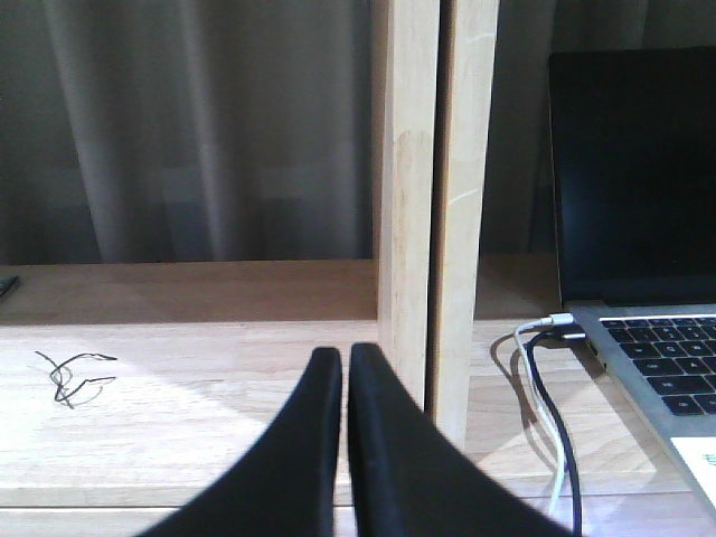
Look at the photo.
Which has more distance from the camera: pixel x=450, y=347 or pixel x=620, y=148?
Pixel x=620, y=148 is farther.
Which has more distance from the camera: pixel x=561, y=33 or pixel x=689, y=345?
Pixel x=561, y=33 is farther.
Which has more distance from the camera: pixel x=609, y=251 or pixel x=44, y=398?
Pixel x=609, y=251 is farther.
